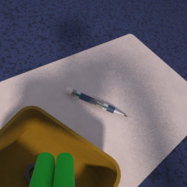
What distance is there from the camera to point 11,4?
0.428 metres

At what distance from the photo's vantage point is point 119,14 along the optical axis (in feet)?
1.778

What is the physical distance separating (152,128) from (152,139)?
0.071 ft

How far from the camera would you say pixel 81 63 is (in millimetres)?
377

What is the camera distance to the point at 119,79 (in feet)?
1.258

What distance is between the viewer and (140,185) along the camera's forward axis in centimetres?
27.0

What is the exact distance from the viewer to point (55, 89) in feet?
1.052

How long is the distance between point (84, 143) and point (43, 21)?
345mm

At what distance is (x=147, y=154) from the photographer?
0.302 metres

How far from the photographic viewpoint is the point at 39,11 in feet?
1.456

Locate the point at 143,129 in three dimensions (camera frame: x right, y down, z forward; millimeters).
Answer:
(91, 66, 328)

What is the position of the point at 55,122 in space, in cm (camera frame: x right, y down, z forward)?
(-4.8, 3.7, 21.2)

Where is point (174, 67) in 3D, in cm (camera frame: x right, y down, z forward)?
(20.3, -6.6, 46.3)

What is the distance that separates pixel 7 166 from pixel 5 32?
0.289 meters

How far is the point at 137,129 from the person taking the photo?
0.324 metres
